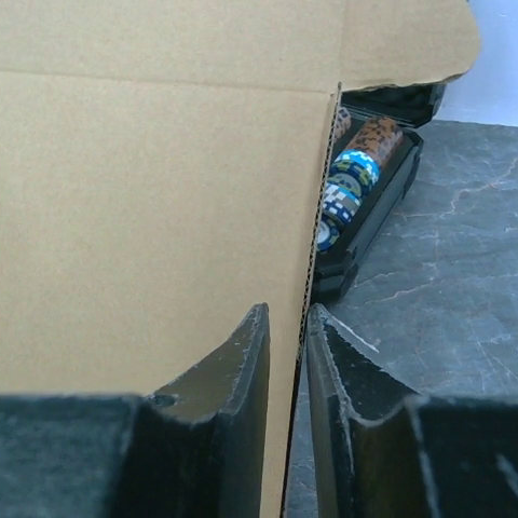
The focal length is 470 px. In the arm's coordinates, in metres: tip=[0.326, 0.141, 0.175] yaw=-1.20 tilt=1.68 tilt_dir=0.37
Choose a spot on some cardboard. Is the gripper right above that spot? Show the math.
Cardboard: pixel (83, 140)
Going straight down, the gripper lands at: (287, 494)
Error right in the picture ≈ -0.087 m
Error up in the picture ≈ 0.081 m
Picture right, in the arm's axes = (cos(yaw), sin(yaw)) = (cos(-1.20), sin(-1.20)) = (0.362, -0.932)
Picture up, in the arm's axes = (-sin(yaw), cos(yaw)) = (0.932, 0.362)
Move = error right × picture right + error up × picture up = -0.087 × (0.362, -0.932) + 0.081 × (0.932, 0.362) = (0.044, 0.110) m
New position = tip + move = (0.326, 0.141) + (0.044, 0.110) = (0.370, 0.251) m
Length of the move = √(0.044² + 0.110²) = 0.118 m
Lined up (within 0.02 m)? 0.118 ≥ 0.02, so no
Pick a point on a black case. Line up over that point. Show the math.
Black case: pixel (410, 105)
Going straight down, the gripper lands at: (287, 494)
Error right in the picture ≈ 0.112 m
Error up in the picture ≈ 0.311 m
Picture right, in the arm's axes = (cos(yaw), sin(yaw)) = (cos(-1.20), sin(-1.20)) = (0.362, -0.932)
Picture up, in the arm's axes = (-sin(yaw), cos(yaw)) = (0.932, 0.362)
Move = error right × picture right + error up × picture up = 0.112 × (0.362, -0.932) + 0.311 × (0.932, 0.362) = (0.330, 0.008) m
New position = tip + move = (0.326, 0.141) + (0.330, 0.008) = (0.656, 0.149) m
Length of the move = √(0.330² + 0.008²) = 0.330 m
Lined up before moving (within 0.02 m)? 0.330 ≥ 0.02, so no
